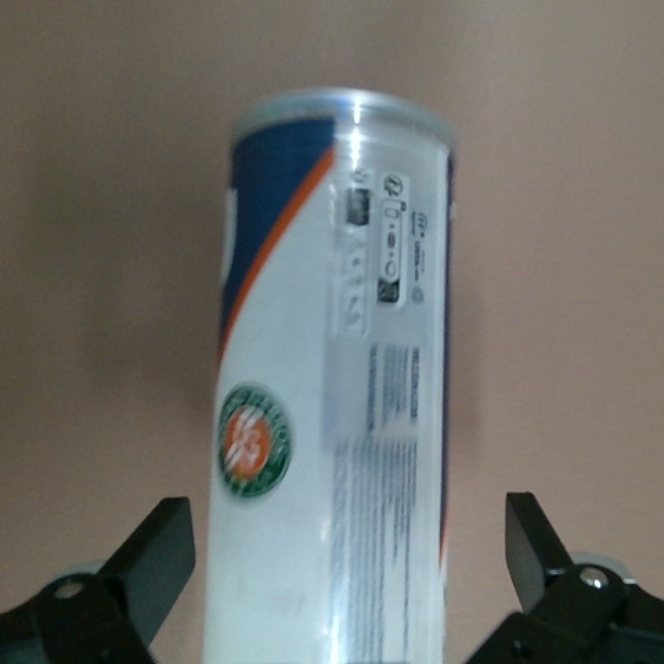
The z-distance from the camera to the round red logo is 0.13 m.
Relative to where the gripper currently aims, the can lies 0.00 m left and 0.05 m up.
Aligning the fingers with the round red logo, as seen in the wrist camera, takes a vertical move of 0.04 m up.
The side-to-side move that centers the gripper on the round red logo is 0.02 m left.
